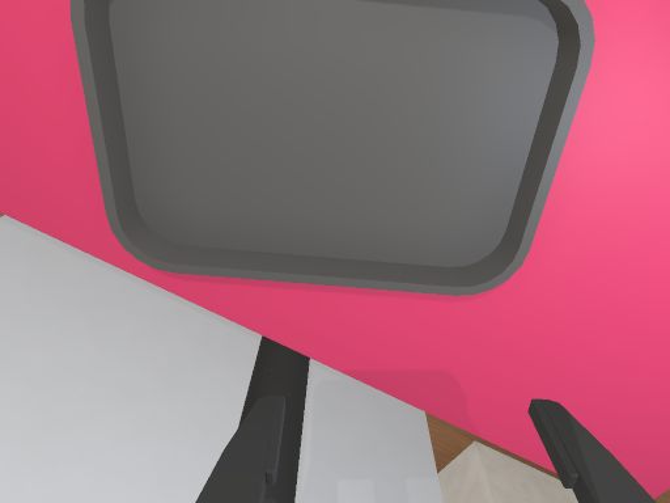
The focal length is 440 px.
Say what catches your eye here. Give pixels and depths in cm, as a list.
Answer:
- tray (331, 134): 31.1 cm

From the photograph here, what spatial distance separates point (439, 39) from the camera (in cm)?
28.1

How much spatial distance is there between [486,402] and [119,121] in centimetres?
40.6

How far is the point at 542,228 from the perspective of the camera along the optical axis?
346 mm

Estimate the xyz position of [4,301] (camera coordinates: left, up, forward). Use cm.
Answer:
(49.1, -7.5, 65.3)

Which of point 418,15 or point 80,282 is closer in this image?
point 418,15

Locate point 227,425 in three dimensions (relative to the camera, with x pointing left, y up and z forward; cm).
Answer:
(17.0, -27.4, 69.3)

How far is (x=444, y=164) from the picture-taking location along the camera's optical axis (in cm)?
32.0

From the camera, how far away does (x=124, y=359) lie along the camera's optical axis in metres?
0.687

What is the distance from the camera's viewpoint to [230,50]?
287 mm

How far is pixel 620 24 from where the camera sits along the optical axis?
0.278m

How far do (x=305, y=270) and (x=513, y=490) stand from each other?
1634 mm

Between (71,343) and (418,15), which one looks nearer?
(418,15)

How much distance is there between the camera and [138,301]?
793 millimetres

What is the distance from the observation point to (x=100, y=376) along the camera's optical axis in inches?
25.30

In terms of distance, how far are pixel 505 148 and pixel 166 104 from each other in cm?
24.0

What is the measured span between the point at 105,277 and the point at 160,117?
587mm
